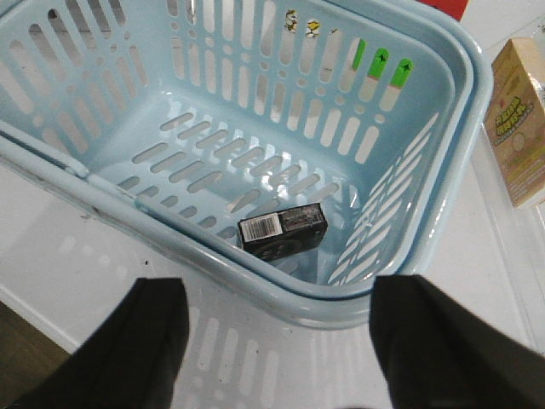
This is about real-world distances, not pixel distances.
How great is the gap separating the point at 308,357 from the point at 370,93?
0.23 m

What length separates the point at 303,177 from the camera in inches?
16.84

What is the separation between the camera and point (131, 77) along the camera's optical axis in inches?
16.12

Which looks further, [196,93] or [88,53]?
[196,93]

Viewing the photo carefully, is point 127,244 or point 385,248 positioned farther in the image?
point 127,244

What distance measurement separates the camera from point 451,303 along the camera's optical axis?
3.70 inches

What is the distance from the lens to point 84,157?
400 millimetres

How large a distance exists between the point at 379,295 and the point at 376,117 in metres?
0.28

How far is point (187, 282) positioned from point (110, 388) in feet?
1.01

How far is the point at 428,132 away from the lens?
284 mm

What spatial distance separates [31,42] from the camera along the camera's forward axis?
0.30 m

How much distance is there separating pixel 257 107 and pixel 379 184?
0.481 ft

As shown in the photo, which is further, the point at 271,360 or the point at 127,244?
the point at 127,244

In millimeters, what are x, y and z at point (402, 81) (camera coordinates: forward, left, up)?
(323, -102, 87)

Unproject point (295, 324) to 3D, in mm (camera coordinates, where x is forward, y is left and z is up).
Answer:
(197, -12, -61)

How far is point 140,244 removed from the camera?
389 mm

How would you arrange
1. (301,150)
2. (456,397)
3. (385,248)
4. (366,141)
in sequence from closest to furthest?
(456,397) → (385,248) → (366,141) → (301,150)

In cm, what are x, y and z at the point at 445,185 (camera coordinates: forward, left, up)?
(22.4, -9.4, 0.5)

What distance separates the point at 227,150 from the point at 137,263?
14.3 cm

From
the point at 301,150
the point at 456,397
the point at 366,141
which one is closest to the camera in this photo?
the point at 456,397

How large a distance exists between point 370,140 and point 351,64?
2.98 inches

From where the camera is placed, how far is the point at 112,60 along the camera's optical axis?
1.241ft

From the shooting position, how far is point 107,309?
361mm
